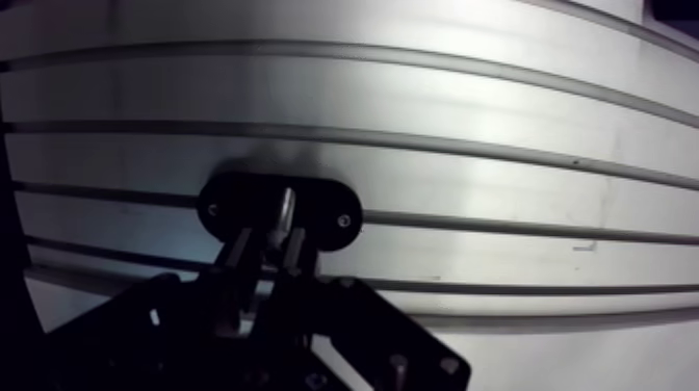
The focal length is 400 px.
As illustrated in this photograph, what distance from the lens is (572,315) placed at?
0.921 feet

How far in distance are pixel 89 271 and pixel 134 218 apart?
0.253 feet

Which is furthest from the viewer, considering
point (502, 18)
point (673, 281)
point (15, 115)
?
point (673, 281)

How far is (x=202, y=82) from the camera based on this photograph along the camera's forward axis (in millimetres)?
221

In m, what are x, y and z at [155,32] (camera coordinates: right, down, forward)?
(-0.117, -0.107, 0.208)

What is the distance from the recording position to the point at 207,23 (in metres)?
0.207

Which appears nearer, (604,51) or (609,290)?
(604,51)

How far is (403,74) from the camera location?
217 millimetres

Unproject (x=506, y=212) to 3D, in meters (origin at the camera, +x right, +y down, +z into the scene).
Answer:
(0.105, 0.004, 0.247)

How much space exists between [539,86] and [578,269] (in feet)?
0.469

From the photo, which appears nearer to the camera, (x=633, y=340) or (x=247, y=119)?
(x=247, y=119)

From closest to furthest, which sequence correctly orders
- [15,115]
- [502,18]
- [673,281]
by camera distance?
[502,18] < [15,115] < [673,281]

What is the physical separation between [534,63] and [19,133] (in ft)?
1.223

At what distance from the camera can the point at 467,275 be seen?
265 mm

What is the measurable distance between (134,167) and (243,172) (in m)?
0.080

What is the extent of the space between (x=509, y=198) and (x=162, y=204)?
0.231 m

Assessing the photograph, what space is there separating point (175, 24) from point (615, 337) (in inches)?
16.35

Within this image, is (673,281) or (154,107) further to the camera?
(673,281)

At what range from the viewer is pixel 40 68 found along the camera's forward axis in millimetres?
214

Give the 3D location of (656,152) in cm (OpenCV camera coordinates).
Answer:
(23.0, -4.0, 22.6)

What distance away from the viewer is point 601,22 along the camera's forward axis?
0.654 feet

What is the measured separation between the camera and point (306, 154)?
9.33 inches

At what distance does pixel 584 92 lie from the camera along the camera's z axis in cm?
22.0
